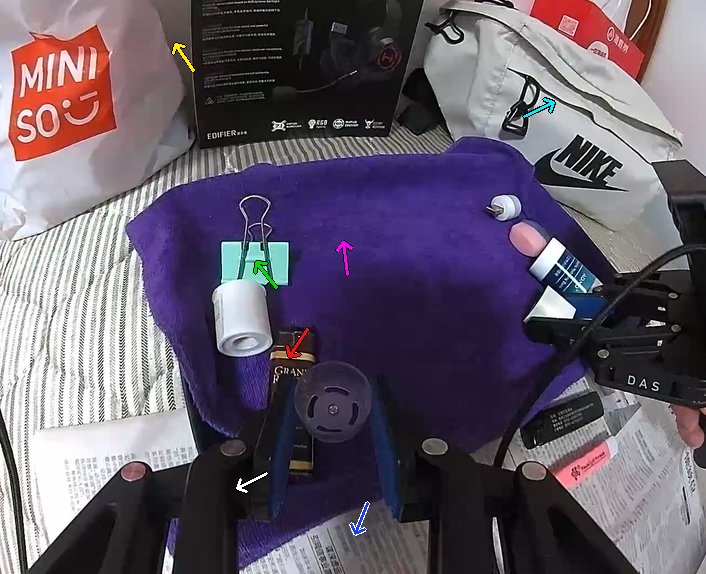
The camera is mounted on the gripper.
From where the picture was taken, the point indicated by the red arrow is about 16.4 cm away.
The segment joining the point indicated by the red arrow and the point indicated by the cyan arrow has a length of 35.2 cm.
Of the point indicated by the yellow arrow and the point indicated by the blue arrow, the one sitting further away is the point indicated by the yellow arrow.
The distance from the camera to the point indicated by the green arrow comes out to 19.3 cm.
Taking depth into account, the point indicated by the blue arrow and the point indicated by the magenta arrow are 18.2 cm apart.
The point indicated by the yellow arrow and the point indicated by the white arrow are 31.1 cm apart.
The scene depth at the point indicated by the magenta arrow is 23.2 cm.
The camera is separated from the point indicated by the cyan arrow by 26.4 cm.
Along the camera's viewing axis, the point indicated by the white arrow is 6.5 cm out.
